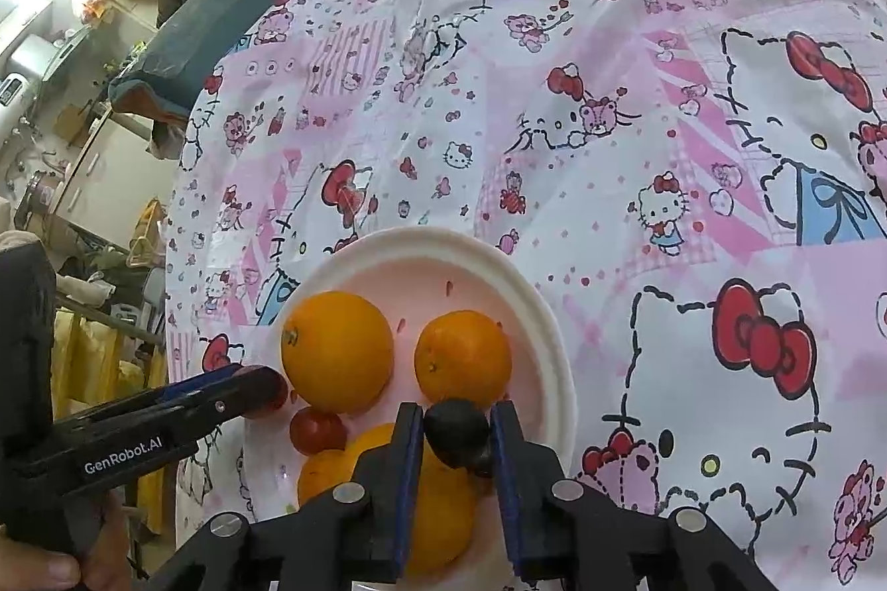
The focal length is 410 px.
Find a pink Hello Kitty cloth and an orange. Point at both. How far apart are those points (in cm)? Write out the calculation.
Pink Hello Kitty cloth: pixel (718, 105), depth: about 14.8 cm
Orange: pixel (335, 335), depth: about 18.5 cm
Gap across the image: about 21.4 cm
Depth gap = 18.5 - 14.8 = 3.7 cm
Distance = sqrt(gap across the image^2 + depth gap^2) = sqrt(21.4^2 + 3.7^2) = 21.7 cm
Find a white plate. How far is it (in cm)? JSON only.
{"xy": [420, 273], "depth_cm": 21.2}
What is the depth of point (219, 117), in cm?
35.8
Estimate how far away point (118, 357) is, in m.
1.18
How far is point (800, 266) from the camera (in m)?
0.11
